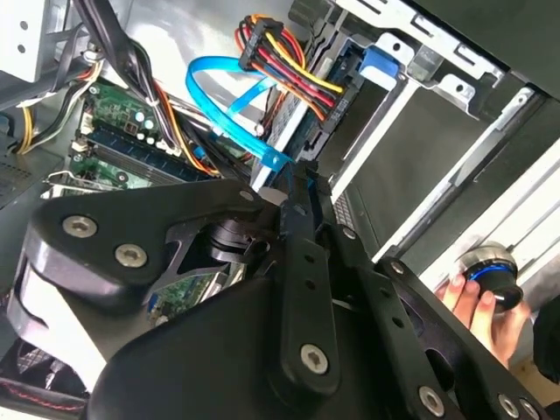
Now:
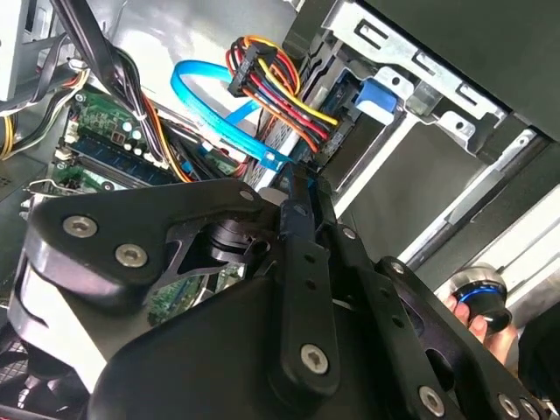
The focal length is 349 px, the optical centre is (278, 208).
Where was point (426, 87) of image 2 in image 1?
[426, 54]
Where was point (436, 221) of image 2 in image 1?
[440, 184]
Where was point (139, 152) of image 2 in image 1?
[152, 141]
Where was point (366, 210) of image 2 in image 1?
[373, 188]
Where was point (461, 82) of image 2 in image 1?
[459, 43]
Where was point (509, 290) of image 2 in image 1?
[520, 269]
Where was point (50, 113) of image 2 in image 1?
[66, 106]
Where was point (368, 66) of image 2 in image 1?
[370, 34]
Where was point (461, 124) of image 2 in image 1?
[461, 87]
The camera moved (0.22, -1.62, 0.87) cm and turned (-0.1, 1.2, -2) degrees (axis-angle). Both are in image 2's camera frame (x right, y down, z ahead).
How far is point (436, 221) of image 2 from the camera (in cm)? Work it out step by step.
In image 1: (440, 184)
Lens distortion: small
Without the rotation = (440, 184) rotated by (0.1, -1.2, 2) degrees = (432, 189)
Shift in y = 189 − 221 = -32 px
Pixels from centre = 189 − 208 = -19 px
Depth = (focal length × move down − pixels from centre × move ahead) / shift = (349 × (-1.62) − (-19) × 0.87) / (-32) = (-565.38 − (-16.53)) / (-32) = -548.85 / (-32) = 17.2 cm
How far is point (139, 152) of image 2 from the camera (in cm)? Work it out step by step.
In image 1: (152, 141)
Lens distortion: small
Without the rotation = (152, 141) rotated by (0.1, -1.2, 2) degrees = (146, 135)
Shift in y = 135 − 152 = -17 px
Pixels from centre = 135 − 208 = -73 px
Depth = (focal length × move down − pixels from centre × move ahead) / shift = (349 × (-1.62) − (-73) × 0.87) / (-17) = (-565.38 − (-63.51)) / (-17) = -501.87 / (-17) = 29.5 cm
